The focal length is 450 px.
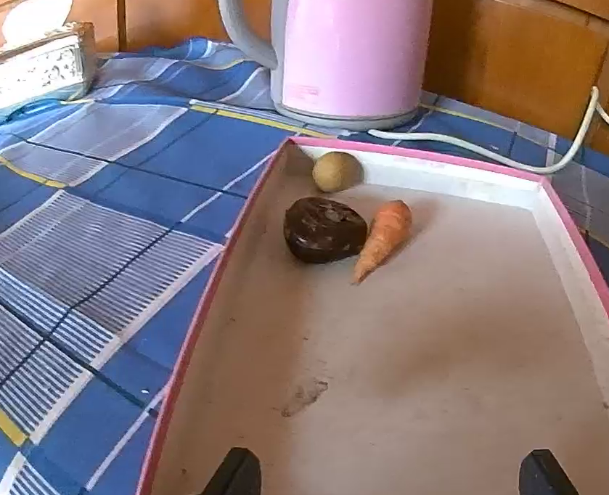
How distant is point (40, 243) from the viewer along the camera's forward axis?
26.4 cm

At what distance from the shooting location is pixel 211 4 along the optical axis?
0.61 meters

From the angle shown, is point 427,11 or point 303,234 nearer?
point 303,234

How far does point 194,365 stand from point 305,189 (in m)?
0.16

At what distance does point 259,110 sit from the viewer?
1.362 feet

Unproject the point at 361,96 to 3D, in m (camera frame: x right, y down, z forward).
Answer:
(0.044, -0.132, 0.369)

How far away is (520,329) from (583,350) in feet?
0.12

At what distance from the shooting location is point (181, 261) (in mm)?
244

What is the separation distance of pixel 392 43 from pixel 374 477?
13.15 inches

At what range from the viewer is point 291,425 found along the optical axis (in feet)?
0.52

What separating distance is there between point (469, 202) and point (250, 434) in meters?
0.22

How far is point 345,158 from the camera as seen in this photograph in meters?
0.29

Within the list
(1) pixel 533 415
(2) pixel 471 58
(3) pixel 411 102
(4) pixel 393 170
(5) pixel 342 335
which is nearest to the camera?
(1) pixel 533 415

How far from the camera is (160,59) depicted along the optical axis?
62.1 centimetres

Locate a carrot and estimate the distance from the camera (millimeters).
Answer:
[385, 238], 234 millimeters

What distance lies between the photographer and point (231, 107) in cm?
41.6

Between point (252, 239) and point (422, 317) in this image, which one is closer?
point (422, 317)

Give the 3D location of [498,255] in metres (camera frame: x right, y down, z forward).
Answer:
(0.115, 0.002, 0.249)
